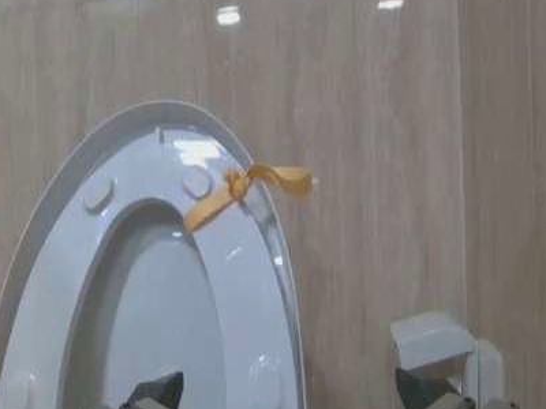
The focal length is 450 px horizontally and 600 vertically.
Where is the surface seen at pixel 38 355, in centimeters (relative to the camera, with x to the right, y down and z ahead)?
(-28.4, 13.7, 51.6)

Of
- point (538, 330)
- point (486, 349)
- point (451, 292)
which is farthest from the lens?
point (451, 292)

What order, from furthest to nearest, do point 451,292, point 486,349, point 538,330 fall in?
point 451,292 > point 486,349 > point 538,330

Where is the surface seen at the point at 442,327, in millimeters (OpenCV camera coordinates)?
(258, 141, 653)

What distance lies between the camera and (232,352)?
1.572 ft

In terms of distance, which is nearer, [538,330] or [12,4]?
[538,330]

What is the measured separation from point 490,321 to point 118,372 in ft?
1.799

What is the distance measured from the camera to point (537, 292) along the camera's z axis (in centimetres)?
52.1

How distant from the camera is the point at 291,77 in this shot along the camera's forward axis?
82.5 centimetres

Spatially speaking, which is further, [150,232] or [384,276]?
[384,276]

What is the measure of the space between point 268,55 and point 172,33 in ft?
0.603

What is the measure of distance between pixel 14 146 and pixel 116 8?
0.285 m

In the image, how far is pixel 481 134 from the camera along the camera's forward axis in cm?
69.7

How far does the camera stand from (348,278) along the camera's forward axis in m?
0.795

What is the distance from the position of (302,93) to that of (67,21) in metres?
0.463

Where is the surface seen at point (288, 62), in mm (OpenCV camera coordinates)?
(29, -198, 826)

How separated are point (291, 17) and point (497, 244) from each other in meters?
0.465

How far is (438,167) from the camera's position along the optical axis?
78.8cm

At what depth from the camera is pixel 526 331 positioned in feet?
1.808

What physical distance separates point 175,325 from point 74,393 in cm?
13.7

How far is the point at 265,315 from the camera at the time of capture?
48.6 cm

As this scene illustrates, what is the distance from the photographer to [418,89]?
2.628 ft
